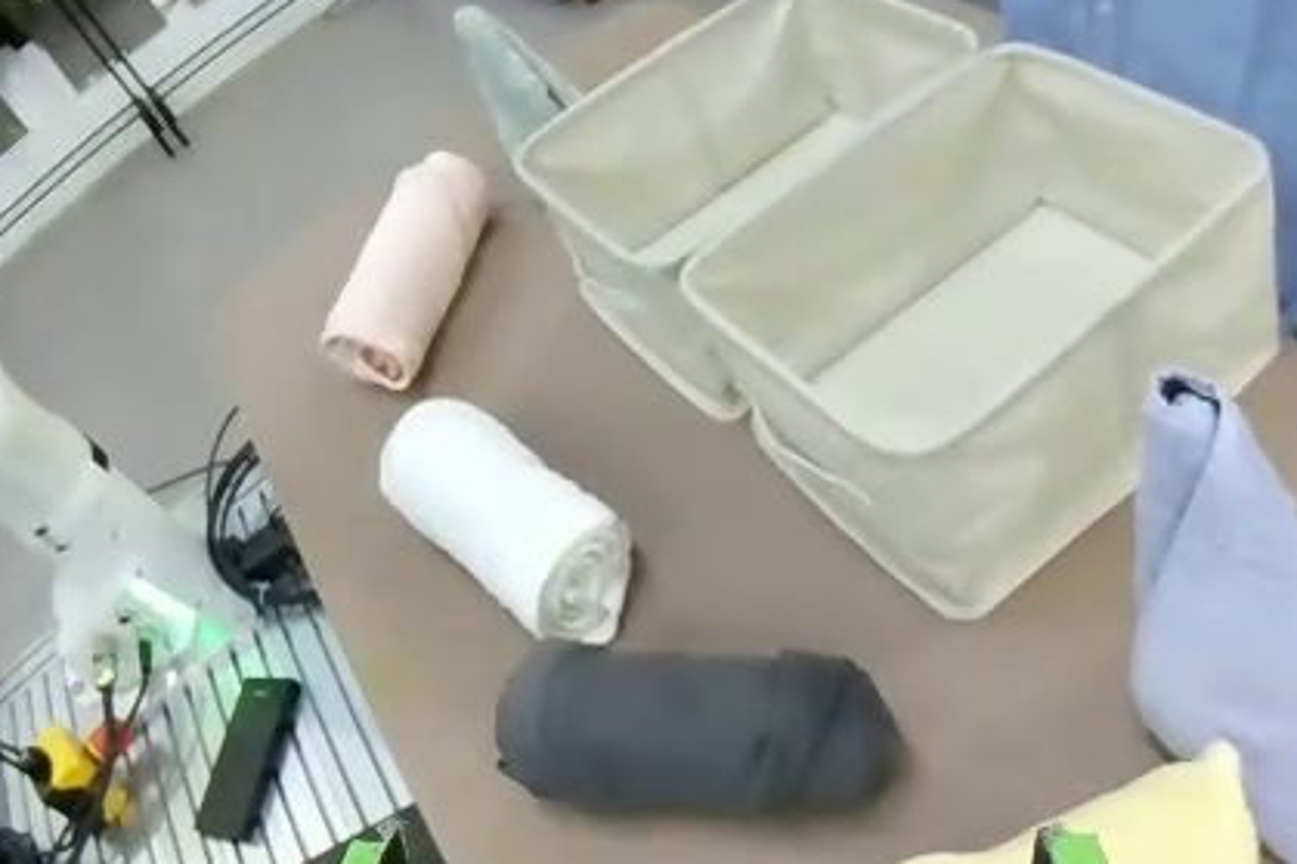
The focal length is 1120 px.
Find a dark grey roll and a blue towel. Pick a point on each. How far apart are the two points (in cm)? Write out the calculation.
Dark grey roll: pixel (611, 732), depth ≈ 55.4 cm
Blue towel: pixel (1249, 654), depth ≈ 42.7 cm
Difference in the image plane ≈ 27.6 cm
Depth difference = 55.4 - 42.7 = 12.7 cm
Straight-line distance = √(difference in the image plane² + depth difference²) = √(27.6² + 12.7²) = 30.4 cm
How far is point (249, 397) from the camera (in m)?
0.962
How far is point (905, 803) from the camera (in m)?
0.555
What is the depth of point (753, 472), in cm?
70.8
